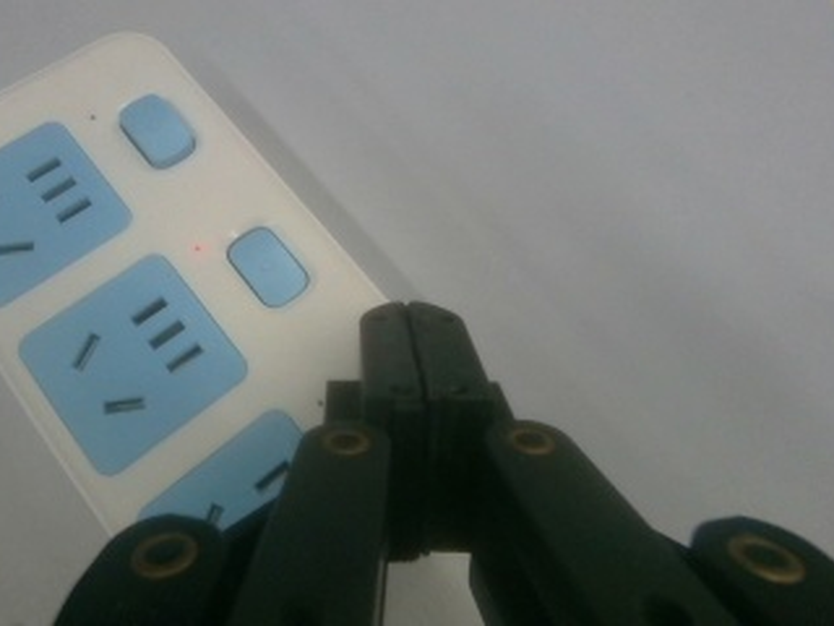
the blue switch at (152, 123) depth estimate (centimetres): 12.8
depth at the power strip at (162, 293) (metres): 0.117
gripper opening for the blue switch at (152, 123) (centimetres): 1.2
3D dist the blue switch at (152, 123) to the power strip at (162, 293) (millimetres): 41
